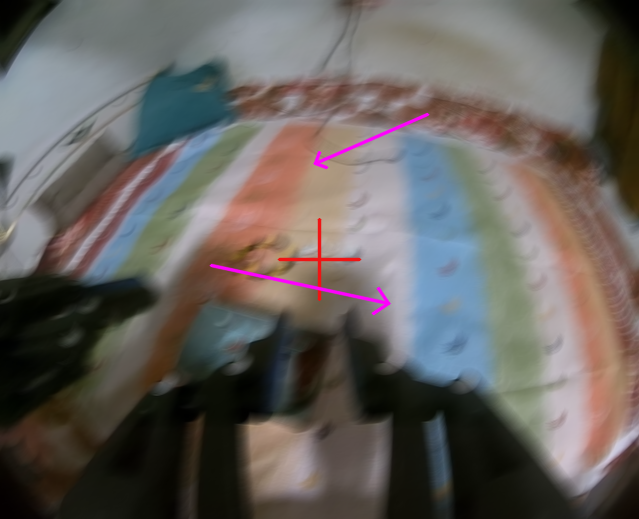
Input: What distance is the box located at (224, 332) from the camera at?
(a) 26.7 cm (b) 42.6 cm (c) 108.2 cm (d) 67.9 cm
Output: a
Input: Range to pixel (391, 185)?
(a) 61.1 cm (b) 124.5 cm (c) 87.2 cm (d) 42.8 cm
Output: d
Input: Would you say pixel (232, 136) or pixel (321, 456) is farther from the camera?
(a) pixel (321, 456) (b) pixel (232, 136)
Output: b
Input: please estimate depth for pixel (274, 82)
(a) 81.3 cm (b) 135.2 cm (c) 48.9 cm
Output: a
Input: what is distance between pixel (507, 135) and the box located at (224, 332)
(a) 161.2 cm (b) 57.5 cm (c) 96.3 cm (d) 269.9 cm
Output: c
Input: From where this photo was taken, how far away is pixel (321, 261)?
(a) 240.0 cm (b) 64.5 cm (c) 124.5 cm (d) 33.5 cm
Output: d
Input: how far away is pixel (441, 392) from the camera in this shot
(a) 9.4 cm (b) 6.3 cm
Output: b
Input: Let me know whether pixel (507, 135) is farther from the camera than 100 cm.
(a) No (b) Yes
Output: a
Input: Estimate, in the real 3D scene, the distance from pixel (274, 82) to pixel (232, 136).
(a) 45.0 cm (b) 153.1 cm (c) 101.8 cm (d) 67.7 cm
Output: a
